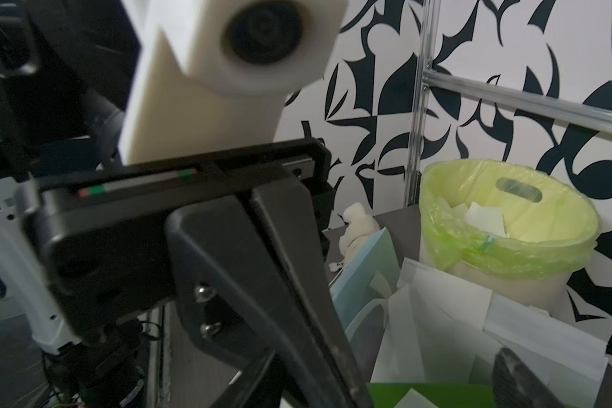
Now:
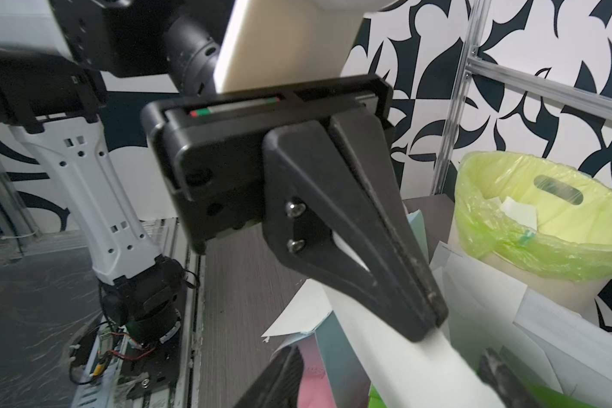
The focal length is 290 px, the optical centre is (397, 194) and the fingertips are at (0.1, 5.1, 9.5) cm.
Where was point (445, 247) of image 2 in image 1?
[412, 263]
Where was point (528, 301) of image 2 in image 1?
[496, 306]
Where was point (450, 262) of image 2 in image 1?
[416, 278]
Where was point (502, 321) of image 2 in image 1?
[472, 330]
